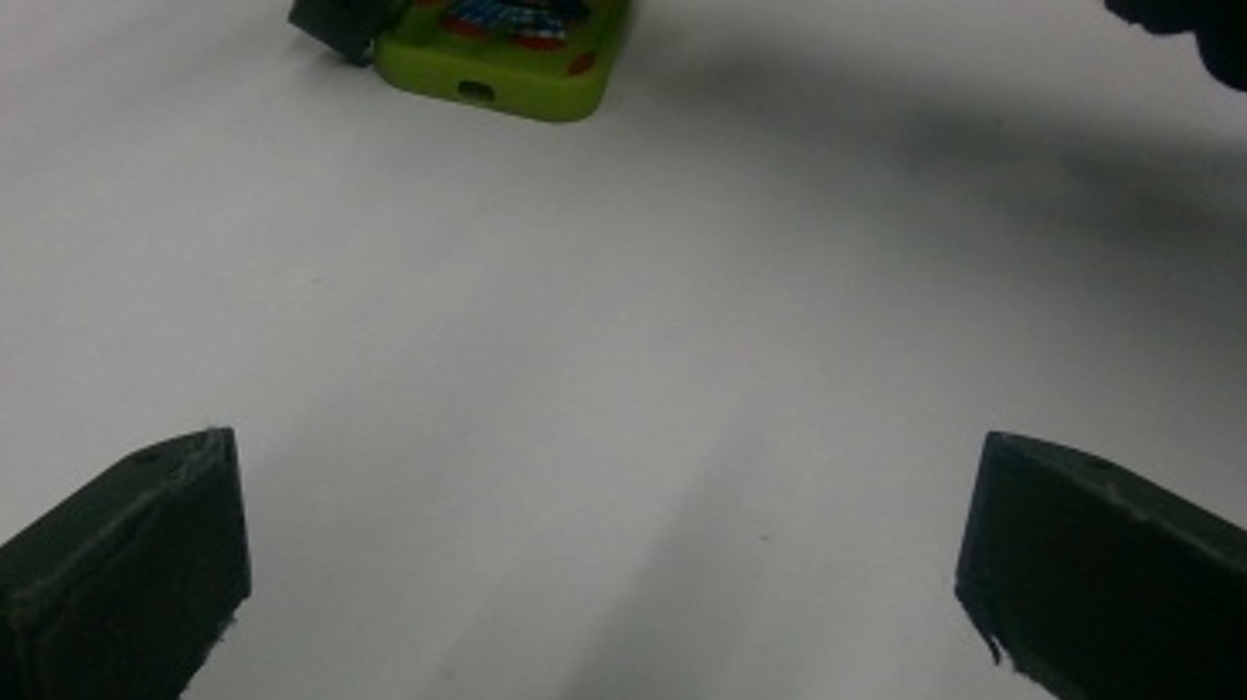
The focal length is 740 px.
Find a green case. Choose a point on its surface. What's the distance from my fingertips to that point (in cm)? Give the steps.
Where the fingertips would meet: pixel (599, 457), depth ≈ 11.4 cm
Green case: pixel (504, 49), depth ≈ 23.3 cm
Ahead = object depth − fingertip depth = 23.3 − 11.4 = 11.9 cm
Right of the fingertips ≈ -2.0 cm
Down from the fingertips ≈ -12.1 cm
Straight-line distance = √(ahead² + right² + down²) = √(11.9² + (-2.0)² + (-12.1)²) = 17.1 cm
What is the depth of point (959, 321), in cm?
20.3
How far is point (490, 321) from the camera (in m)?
0.188
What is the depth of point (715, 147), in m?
0.233
